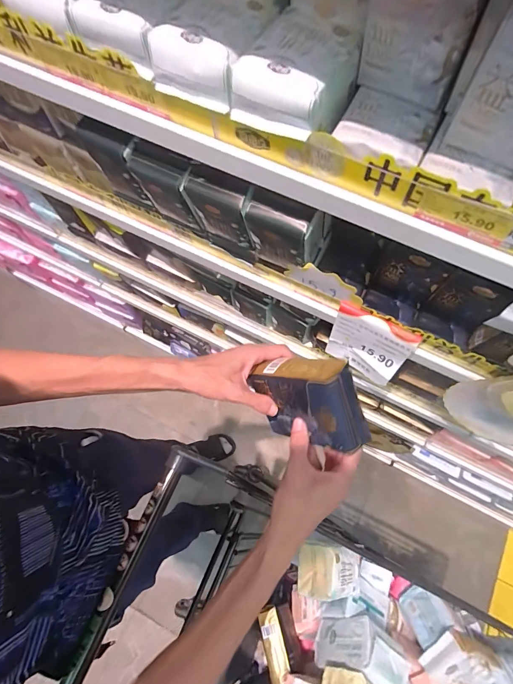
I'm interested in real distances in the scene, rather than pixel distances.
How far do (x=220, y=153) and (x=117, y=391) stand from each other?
11.95 inches

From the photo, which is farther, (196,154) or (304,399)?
(196,154)

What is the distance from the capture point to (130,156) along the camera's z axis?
0.522m

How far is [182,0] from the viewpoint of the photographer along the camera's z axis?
393 mm

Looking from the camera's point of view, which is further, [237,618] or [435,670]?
[435,670]

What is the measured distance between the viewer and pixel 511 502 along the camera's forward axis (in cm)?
93.5

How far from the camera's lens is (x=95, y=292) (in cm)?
128.8

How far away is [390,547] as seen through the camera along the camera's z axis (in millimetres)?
1137

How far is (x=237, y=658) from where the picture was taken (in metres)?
0.666

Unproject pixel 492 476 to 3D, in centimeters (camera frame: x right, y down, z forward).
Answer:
(67.6, 39.2, 89.1)

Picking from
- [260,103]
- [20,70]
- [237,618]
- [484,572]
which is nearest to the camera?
[237,618]

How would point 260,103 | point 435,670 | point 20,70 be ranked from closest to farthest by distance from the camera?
1. point 260,103
2. point 20,70
3. point 435,670

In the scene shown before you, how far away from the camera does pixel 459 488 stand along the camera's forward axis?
40.58 inches

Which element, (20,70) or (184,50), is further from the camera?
(20,70)

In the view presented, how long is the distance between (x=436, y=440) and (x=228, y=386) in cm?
80.2

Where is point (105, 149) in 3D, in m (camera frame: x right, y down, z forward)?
(-0.222, -0.280, 0.544)

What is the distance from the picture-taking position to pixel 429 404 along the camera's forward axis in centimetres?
73.1

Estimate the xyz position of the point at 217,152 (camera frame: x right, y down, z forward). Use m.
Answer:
(-0.043, -0.221, 0.425)

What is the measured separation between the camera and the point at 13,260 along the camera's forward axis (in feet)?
4.605

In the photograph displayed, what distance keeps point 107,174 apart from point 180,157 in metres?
0.172

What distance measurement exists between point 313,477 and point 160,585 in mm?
1176

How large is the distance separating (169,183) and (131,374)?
290 mm

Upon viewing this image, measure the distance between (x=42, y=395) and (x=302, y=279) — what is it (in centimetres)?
39.7
